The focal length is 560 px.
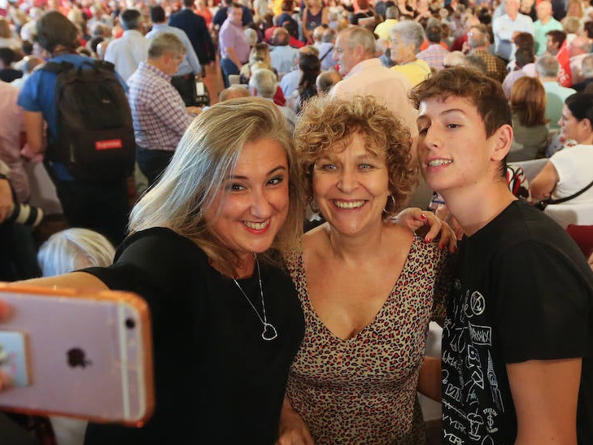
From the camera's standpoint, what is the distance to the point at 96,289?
35.9 inches

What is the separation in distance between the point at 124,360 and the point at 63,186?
10.3ft

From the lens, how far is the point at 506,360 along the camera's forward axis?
989mm

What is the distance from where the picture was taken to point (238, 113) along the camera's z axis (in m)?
1.17

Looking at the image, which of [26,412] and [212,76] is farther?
[212,76]

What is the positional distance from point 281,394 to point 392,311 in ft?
1.04

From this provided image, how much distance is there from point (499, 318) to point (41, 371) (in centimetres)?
76

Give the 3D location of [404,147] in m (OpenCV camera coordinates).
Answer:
(0.28, -0.19, 1.39)

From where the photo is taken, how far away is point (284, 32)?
22.3 feet

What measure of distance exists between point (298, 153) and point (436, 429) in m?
1.20

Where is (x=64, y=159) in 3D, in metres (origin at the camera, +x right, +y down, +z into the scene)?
(-1.28, -0.35, 3.20)

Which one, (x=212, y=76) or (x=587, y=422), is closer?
(x=587, y=422)

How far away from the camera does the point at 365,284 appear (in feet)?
4.47

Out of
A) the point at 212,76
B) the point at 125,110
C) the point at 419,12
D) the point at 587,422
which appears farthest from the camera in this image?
the point at 419,12

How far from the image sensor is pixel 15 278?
3.31m

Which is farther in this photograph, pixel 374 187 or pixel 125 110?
pixel 125 110

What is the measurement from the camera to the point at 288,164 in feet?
4.03

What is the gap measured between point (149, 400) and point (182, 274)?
51 centimetres

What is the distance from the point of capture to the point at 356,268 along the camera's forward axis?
139cm

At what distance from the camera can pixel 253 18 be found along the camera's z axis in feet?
37.5

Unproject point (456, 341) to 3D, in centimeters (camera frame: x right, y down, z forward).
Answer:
(34, 25, 117)

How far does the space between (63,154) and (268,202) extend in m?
2.41

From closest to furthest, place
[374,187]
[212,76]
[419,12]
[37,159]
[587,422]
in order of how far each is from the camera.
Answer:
[587,422]
[374,187]
[37,159]
[212,76]
[419,12]
